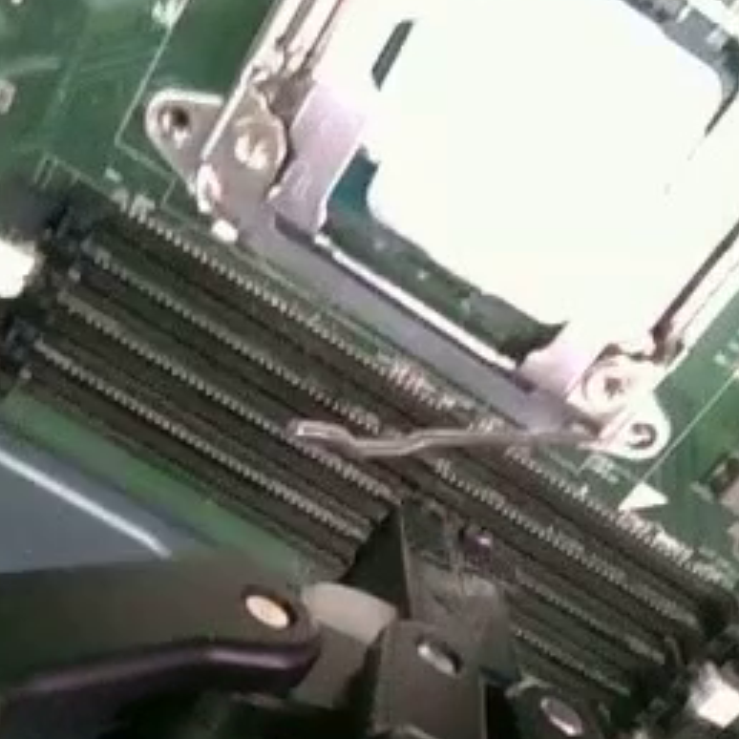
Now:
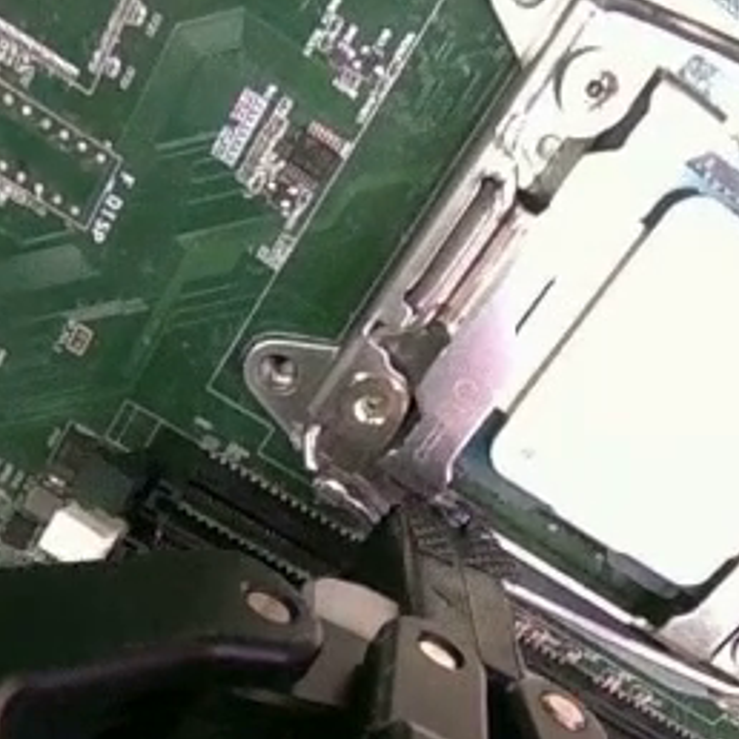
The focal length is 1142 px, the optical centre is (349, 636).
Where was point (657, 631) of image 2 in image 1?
[518, 370]
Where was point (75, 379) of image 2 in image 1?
[1, 134]
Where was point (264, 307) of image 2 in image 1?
[161, 64]
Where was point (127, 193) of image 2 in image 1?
out of view
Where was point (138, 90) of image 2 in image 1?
out of view
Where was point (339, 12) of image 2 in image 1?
out of view
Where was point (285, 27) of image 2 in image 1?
out of view
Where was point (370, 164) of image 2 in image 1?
out of view
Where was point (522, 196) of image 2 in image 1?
out of view
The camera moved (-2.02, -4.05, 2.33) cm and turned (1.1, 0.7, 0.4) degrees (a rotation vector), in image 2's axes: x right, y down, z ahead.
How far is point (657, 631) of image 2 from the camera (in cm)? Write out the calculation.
Same point in image 1: (518, 370)
Lens distortion: small
With the camera's turn undone = (518, 370) rotated by (-1.1, -0.7, -0.4) degrees = (501, 392)
Shift in y = 392 - 631 = -239 px
Pixels from centre = 392 - 636 = -244 px
Depth = (focal length · move down - pixels from centre · move ahead) / shift = (1142 · (-4.05) - (-244) · 2.33) / (-239) = (-4625.1 - (-568.52)) / (-239) = -4056.58 / (-239) = 17.0 cm
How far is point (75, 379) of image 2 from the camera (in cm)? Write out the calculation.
Same point in image 1: (1, 134)
Lens distortion: small
With the camera's turn undone = (1, 134) rotated by (-1.1, -0.7, -0.4) degrees = (-15, 161)
Shift in y = 161 - 379 = -218 px
Pixels from centre = 161 - 636 = -475 px
Depth = (focal length · move down - pixels from centre · move ahead) / shift = (1142 · (-4.05) - (-475) · 2.33) / (-218) = (-4625.1 - (-1106.75)) / (-218) = -3518.35 / (-218) = 16.1 cm
